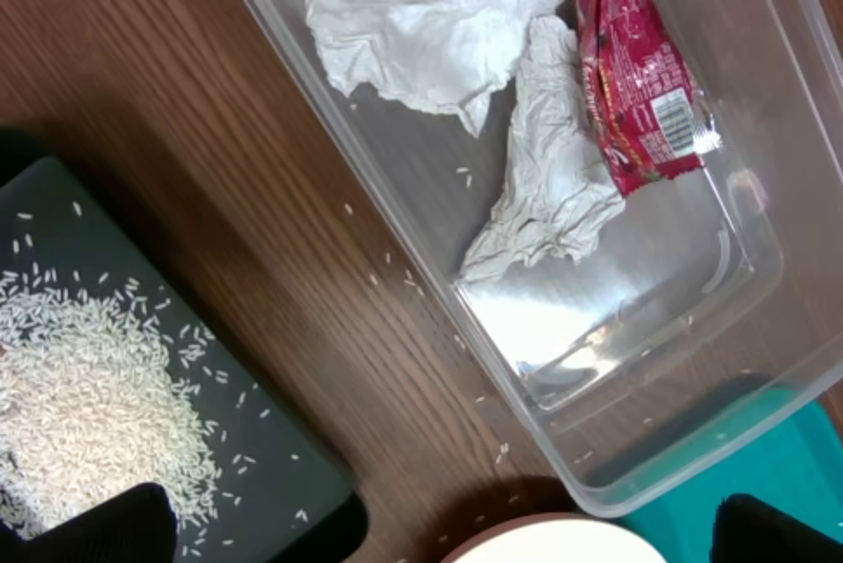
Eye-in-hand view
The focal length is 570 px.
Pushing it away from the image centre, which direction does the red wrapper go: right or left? right
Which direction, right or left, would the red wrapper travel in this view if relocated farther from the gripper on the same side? right
